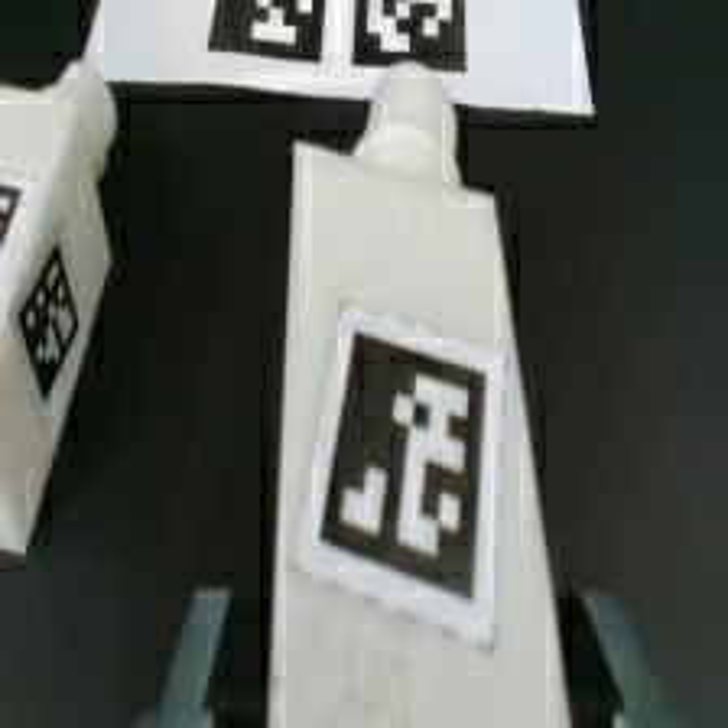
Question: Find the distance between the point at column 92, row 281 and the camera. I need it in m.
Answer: Approximately 0.173 m.

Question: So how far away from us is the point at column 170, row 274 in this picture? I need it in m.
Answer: Its depth is about 0.182 m.

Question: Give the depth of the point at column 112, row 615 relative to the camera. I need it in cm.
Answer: Maybe 14.5 cm.

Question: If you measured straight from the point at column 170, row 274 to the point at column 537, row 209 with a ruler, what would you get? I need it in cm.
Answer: The distance is about 13.4 cm.

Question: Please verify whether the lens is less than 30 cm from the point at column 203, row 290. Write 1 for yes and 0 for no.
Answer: 1

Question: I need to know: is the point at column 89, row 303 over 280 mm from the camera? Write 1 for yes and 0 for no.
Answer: 0

